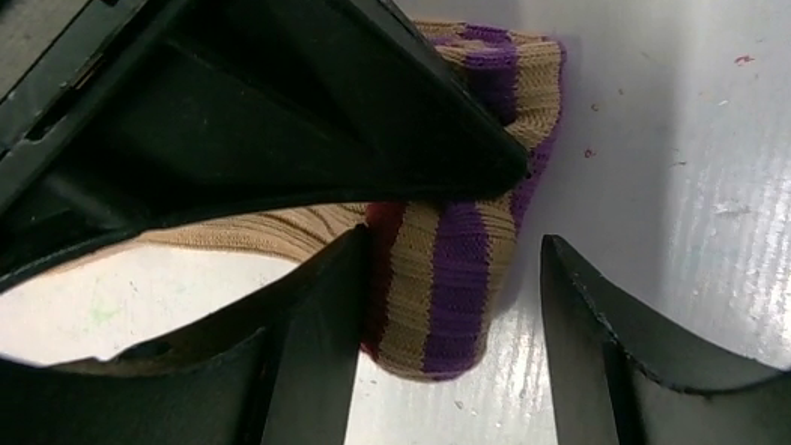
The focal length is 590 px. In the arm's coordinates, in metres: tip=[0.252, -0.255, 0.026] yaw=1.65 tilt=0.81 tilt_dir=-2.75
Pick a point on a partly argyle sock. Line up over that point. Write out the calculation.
Partly argyle sock: at (442, 254)
Spot straight below the gripper: (455, 246)
Gap right in the image ≈ 0.001 m
Gap up in the image ≈ 0.001 m
Image right, in the arm's axes = (cos(yaw), sin(yaw)) = (cos(1.65), sin(1.65)) = (-0.079, 0.997)
Image up, in the arm's axes = (-sin(yaw), cos(yaw)) = (-0.997, -0.079)
Move = gap right × image right + gap up × image up = 0.001 × (-0.079, 0.997) + 0.001 × (-0.997, -0.079) = (-0.001, 0.001) m
New position = tip + move = (0.252, -0.255) + (-0.001, 0.001) = (0.251, -0.254) m
Length of the move = √((-0.001)² + 0.001²) = 0.001 m
Lined up to begin with (within 0.02 m)? 0.001 < 0.02, so yes
